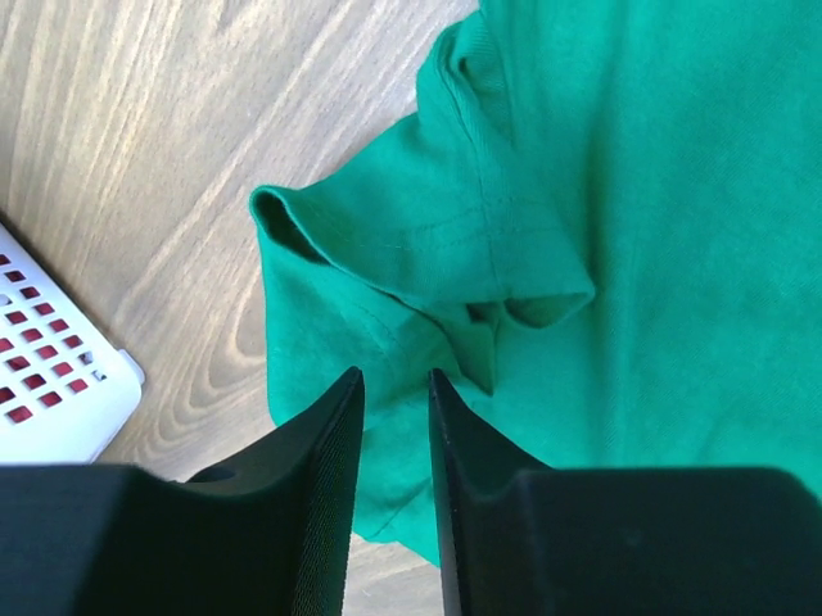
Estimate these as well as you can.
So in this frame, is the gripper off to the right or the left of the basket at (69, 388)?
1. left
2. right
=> 2. right
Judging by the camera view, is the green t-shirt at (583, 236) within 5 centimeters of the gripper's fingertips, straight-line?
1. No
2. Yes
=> 1. No
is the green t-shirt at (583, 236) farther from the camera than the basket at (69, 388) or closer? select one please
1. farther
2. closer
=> 2. closer
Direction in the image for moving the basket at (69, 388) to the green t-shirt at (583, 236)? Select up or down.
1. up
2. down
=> 1. up
